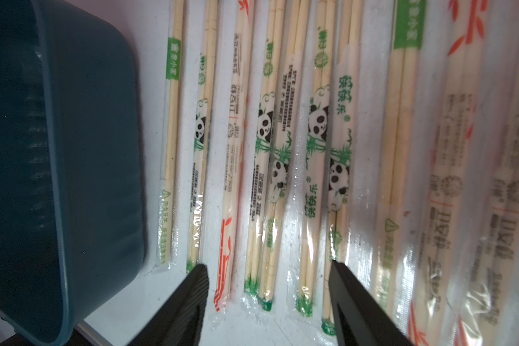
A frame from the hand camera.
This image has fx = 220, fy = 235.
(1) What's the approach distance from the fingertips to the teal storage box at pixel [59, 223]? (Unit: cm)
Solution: 3.8 centimeters.
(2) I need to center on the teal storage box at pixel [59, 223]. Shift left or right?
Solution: Left.
